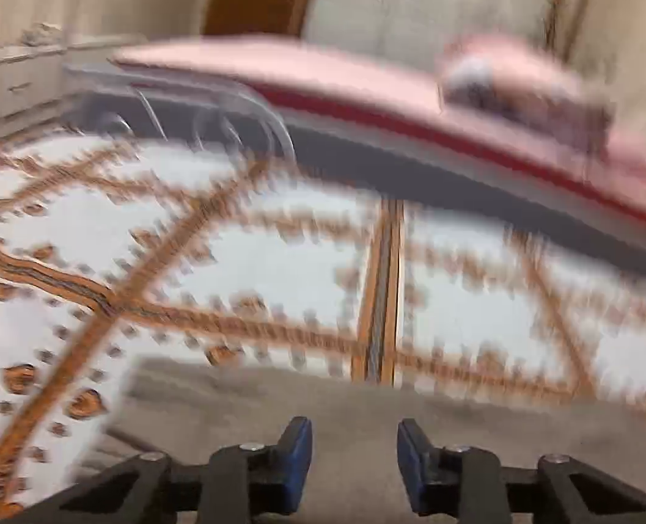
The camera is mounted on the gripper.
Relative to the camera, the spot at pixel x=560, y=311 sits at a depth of 46 centimetres.
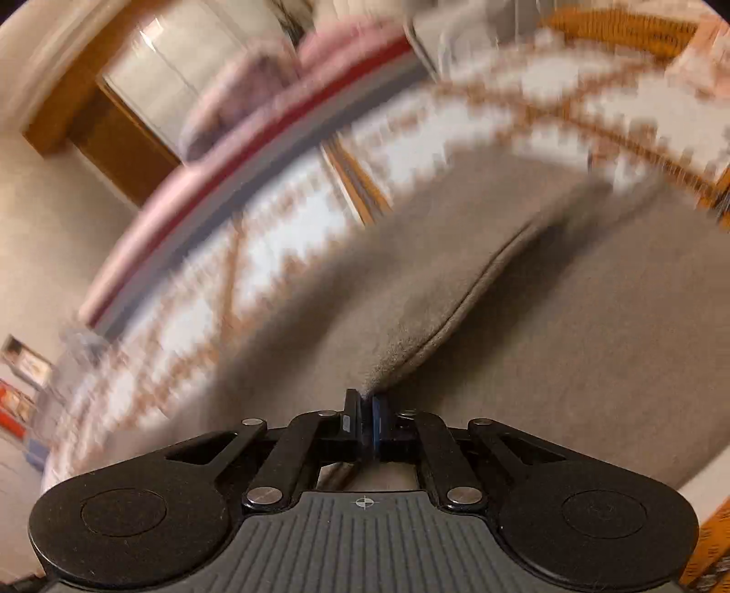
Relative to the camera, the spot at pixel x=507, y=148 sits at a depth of 25 centimetres.
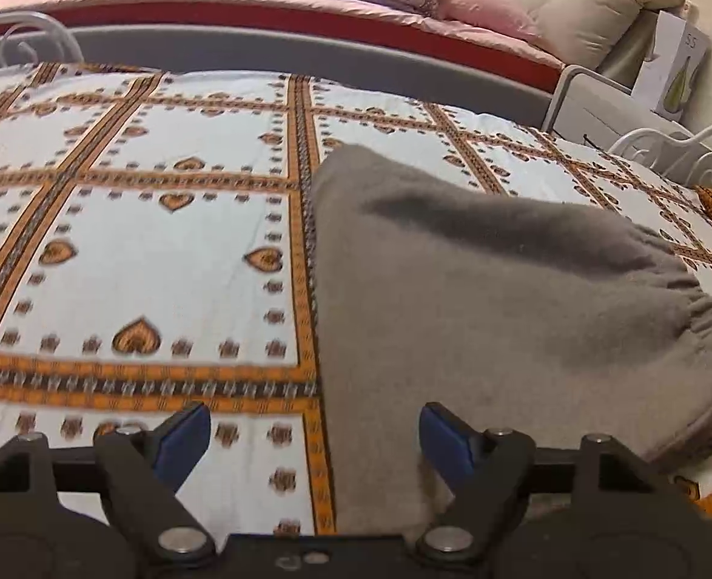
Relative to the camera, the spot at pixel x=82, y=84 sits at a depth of 47 centimetres.
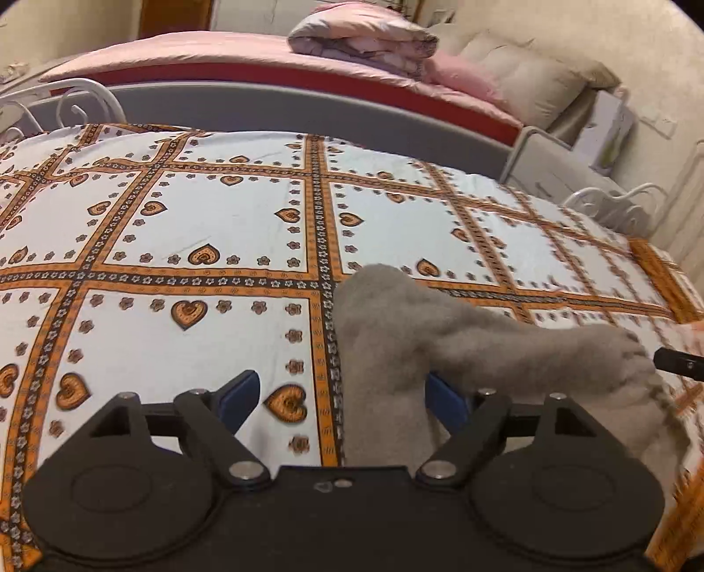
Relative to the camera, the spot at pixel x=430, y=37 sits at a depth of 86 centimetres.
